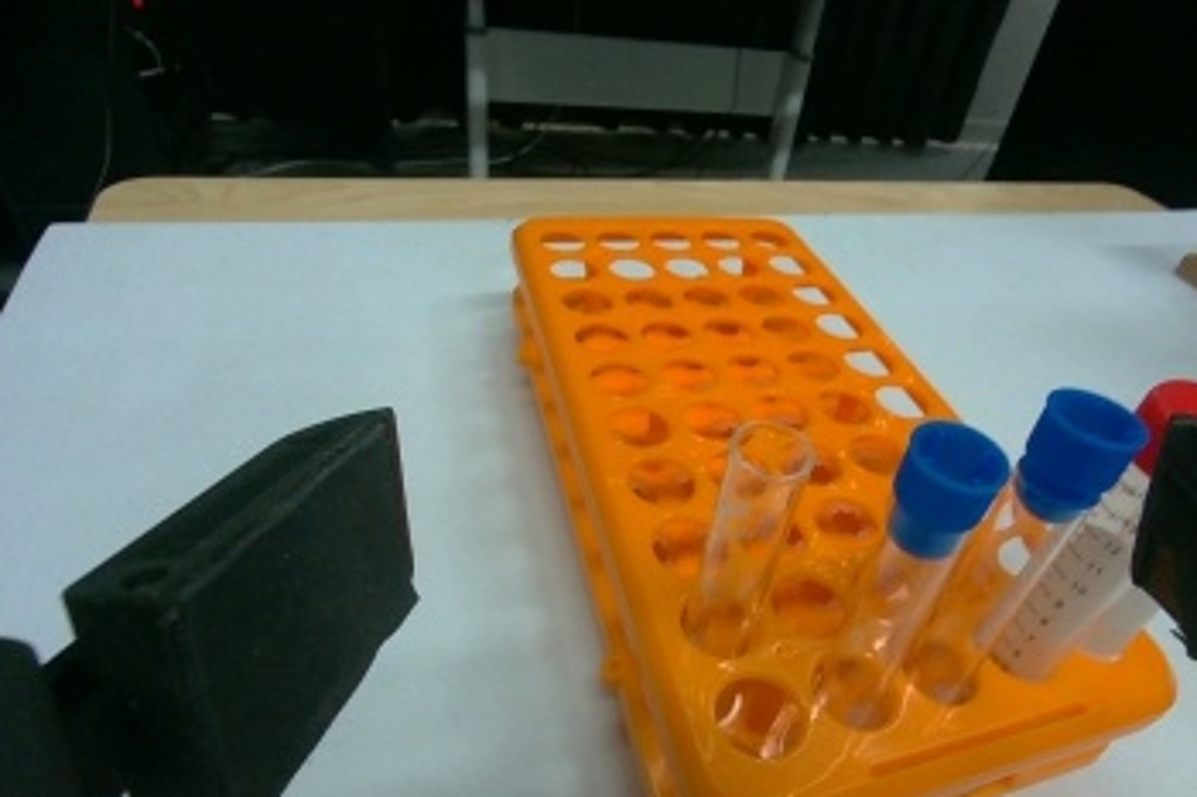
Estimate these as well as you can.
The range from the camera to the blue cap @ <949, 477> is 12 cm.
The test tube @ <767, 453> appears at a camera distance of 14 cm.
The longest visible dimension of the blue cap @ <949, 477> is 2 cm.
